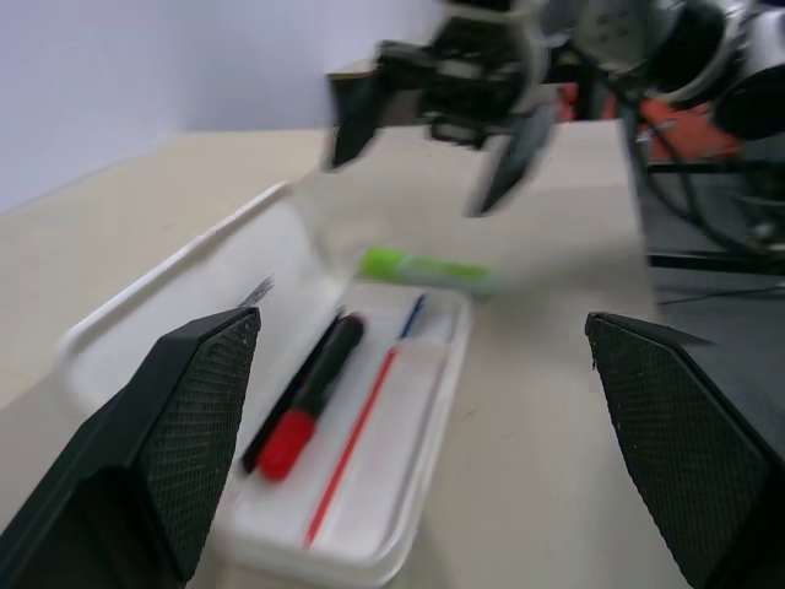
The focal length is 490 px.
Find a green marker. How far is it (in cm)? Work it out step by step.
Pixel: (380, 264)
Opposite edges: (361, 260), (499, 285)
Apparent span = sqrt((499 - 361)**2 + (285 - 260)**2) = 140 px
True span ~ 9.7 cm
Depth = focal length * true span / apparent span = 490 * 9.7 / 140 = 34.0 cm
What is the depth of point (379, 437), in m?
0.218
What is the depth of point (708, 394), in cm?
6.5
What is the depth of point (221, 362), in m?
0.081
